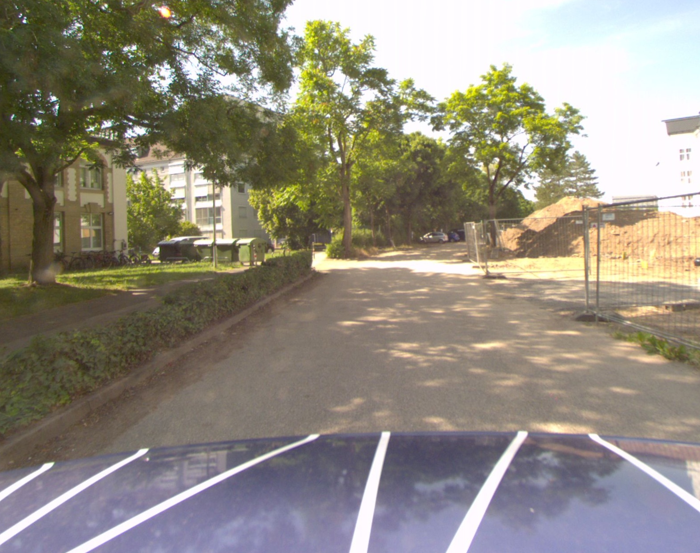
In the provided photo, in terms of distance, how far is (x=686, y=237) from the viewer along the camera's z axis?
16236mm

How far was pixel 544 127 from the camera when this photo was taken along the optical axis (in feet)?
65.1

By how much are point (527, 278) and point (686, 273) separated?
516cm

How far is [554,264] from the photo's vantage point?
16946 millimetres

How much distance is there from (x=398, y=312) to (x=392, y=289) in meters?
3.64

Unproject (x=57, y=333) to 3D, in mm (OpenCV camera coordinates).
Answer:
(-4803, 898, 7396)

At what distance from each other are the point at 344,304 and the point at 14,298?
8.22 metres

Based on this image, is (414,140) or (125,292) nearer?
(125,292)

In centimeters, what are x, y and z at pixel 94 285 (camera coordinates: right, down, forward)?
(-835, 22, 1443)

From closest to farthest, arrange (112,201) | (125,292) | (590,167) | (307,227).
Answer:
(125,292) → (112,201) → (307,227) → (590,167)

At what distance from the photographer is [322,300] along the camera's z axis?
35.4 feet

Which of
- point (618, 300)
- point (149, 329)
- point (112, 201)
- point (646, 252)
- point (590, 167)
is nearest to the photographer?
point (149, 329)

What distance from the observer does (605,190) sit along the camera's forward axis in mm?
70753

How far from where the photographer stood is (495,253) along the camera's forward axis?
22088 millimetres

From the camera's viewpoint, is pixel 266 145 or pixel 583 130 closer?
pixel 266 145

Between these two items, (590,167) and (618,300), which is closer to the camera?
(618,300)

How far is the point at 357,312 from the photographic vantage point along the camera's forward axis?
9134mm

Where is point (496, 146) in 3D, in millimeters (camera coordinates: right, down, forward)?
(8365, -7284, 21387)

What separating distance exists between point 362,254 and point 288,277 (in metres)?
14.1

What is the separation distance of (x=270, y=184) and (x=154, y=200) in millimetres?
35121

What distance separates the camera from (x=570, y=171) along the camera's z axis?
72642mm

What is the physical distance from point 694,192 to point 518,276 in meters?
72.5

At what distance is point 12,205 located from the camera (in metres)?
21.7
